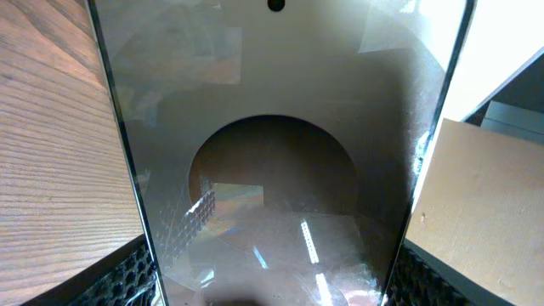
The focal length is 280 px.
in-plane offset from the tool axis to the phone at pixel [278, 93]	right by 0.2 cm; up by 5.6 cm
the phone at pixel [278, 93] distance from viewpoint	6.6 cm
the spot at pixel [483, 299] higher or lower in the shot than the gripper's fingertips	lower
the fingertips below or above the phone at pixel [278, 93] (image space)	below
